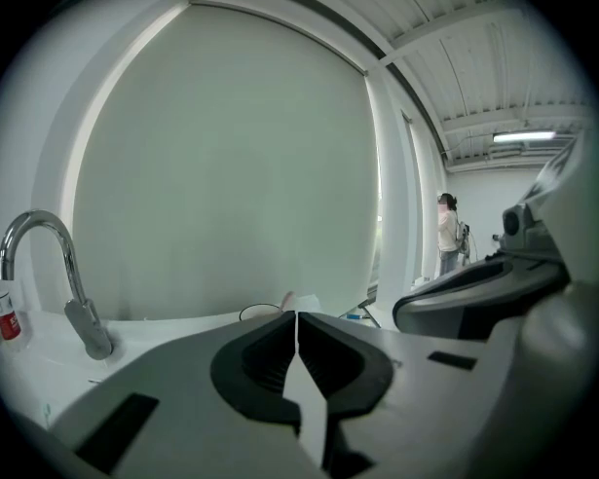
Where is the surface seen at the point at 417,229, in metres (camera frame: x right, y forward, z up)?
(1.302, 1.379, 0.114)

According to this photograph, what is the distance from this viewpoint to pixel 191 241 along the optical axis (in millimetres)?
385

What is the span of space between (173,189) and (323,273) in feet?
2.270

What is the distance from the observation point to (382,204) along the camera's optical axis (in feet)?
3.269

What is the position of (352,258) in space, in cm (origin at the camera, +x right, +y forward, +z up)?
(31.2, 84.1, -11.3)

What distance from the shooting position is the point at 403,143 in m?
0.854

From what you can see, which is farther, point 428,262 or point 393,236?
point 428,262

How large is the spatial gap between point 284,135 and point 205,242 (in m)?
0.520

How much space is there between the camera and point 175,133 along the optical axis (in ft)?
1.047

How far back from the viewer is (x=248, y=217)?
48.5cm

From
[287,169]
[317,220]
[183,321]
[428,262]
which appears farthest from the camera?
[428,262]

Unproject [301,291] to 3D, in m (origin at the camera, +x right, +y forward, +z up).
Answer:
(0.009, 0.639, -0.235)

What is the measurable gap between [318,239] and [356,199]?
389mm

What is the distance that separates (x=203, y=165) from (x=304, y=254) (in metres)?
0.509

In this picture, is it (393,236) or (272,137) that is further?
(393,236)

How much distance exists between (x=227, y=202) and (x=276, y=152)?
0.914ft

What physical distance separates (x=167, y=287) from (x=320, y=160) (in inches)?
31.38

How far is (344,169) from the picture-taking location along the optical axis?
0.758m

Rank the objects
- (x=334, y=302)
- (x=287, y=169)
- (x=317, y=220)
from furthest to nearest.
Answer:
(x=334, y=302)
(x=317, y=220)
(x=287, y=169)

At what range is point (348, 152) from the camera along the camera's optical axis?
2.548 ft

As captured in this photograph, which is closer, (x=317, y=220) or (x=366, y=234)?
(x=317, y=220)

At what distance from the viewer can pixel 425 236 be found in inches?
58.68

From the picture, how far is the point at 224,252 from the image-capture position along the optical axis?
0.445 metres
